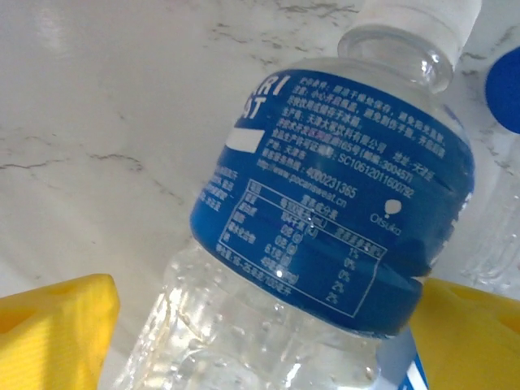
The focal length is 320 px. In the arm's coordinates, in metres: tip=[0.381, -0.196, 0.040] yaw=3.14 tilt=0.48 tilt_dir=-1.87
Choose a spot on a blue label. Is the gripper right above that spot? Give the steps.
Blue label: pixel (331, 202)
Where the gripper would land: (251, 266)
Offset right in the picture ≈ 0.009 m
Offset up in the picture ≈ 0.030 m
Picture right, in the arm's axes = (cos(yaw), sin(yaw)) = (cos(3.14), sin(3.14)) = (-1.000, 0.002)
Picture up, in the arm's axes = (-sin(yaw), cos(yaw)) = (-0.002, -1.000)
Move = offset right * picture right + offset up * picture up = 0.009 * (-1.000, 0.002) + 0.030 * (-0.002, -1.000) = (-0.009, -0.030) m
Goal = tip + move = (0.381, -0.196) + (-0.009, -0.030) = (0.372, -0.226) m
Length of the move = sqrt((-0.009)^2 + (-0.030)^2) = 0.031 m
Lined up (within 0.02 m)? 0.031 >= 0.02, so no
